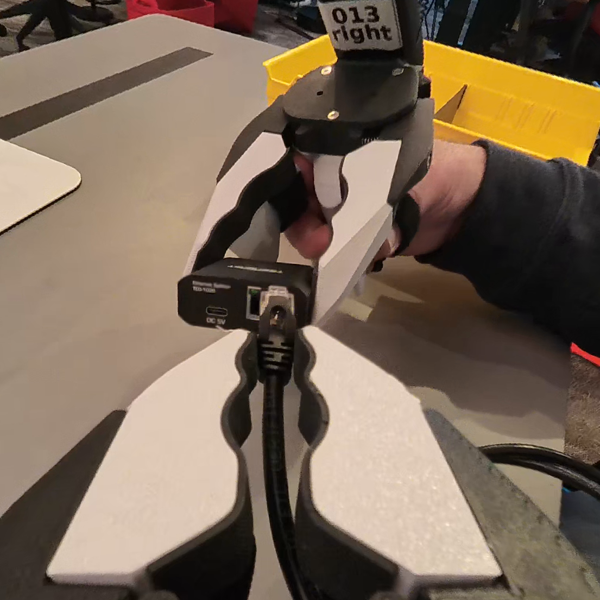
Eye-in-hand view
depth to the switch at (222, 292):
18 centimeters
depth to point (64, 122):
52 centimeters
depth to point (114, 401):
26 centimeters
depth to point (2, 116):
51 centimeters
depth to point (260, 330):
14 centimeters
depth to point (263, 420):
12 centimeters
